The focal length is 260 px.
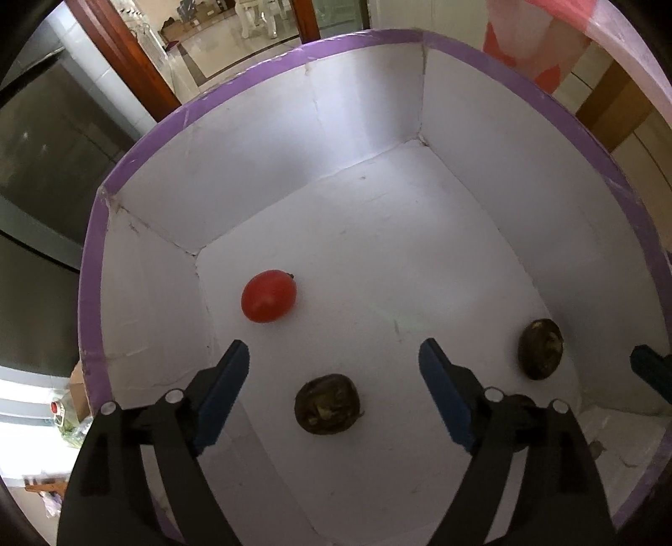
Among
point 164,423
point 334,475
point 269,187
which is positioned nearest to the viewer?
point 164,423

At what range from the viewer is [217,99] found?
0.114m

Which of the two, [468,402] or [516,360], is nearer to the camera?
[468,402]

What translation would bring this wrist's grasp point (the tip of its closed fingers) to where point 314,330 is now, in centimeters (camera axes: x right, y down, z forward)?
(-1.4, 0.2, 4.1)

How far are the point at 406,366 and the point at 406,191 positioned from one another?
131 millimetres

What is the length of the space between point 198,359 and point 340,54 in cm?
22.1

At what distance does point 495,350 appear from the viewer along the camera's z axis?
14.7 centimetres

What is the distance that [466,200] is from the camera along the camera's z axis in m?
0.182

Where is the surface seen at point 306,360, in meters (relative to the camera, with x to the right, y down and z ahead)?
(-0.019, 0.057, 0.166)

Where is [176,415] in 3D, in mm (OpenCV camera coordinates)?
(-48, 42, 59)

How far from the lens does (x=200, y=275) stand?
0.199m

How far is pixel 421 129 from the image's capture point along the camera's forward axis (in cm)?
19.3

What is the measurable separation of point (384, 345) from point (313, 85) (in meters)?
0.176

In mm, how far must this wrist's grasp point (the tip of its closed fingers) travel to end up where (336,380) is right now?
33

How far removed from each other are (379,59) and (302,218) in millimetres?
135

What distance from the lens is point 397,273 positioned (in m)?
0.174

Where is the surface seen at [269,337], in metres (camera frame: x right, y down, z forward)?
(-0.046, 0.043, 0.175)

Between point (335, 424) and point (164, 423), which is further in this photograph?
point (335, 424)

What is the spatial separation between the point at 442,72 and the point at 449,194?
0.098 m

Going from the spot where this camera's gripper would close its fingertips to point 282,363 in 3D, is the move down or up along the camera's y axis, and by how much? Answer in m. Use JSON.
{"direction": "down", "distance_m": 0.025}

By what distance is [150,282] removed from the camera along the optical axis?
0.446 ft

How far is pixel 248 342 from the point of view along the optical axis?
0.577 feet

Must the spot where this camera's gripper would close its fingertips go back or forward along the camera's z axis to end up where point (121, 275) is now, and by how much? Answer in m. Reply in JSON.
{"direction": "back", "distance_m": 0.021}

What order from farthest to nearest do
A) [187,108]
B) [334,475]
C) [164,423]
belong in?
1. [334,475]
2. [187,108]
3. [164,423]

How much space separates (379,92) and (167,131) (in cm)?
14.5

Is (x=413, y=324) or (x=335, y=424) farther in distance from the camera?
(x=413, y=324)

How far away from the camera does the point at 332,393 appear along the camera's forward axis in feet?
0.459
